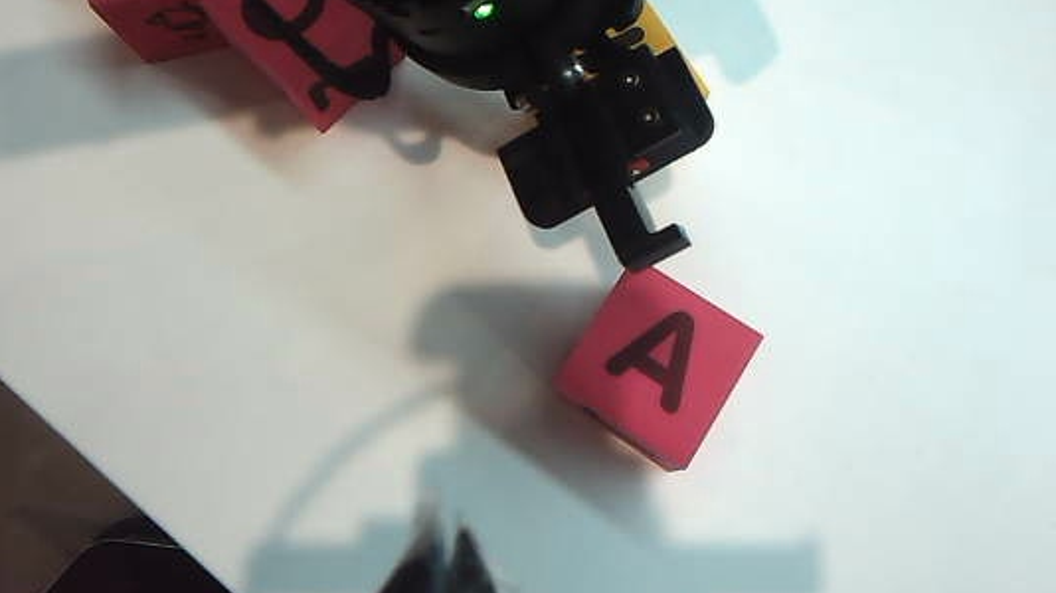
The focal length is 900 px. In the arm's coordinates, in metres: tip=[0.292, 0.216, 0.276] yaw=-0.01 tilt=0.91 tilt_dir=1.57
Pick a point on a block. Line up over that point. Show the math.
Block: pixel (661, 364)
Where the gripper would land: (526, 542)
Gap right in the picture ≈ 0.045 m
Gap up in the picture ≈ 0.055 m
Picture right, in the arm's axes = (cos(yaw), sin(yaw)) = (cos(-0.01), sin(-0.01)) = (1.000, -0.010)
Picture up, in the arm's axes = (-sin(yaw), cos(yaw)) = (0.010, 1.000)
Move = gap right · picture right + gap up · picture up = 0.045 · (1.000, -0.010) + 0.055 · (0.010, 1.000) = (0.046, 0.055) m
Goal = tip + move = (0.292, 0.216) + (0.046, 0.055) = (0.338, 0.271) m
Length of the move = √(0.046² + 0.055²) = 0.072 m
Lined up already (within 0.02 m)? 0.072 ≥ 0.02, so no
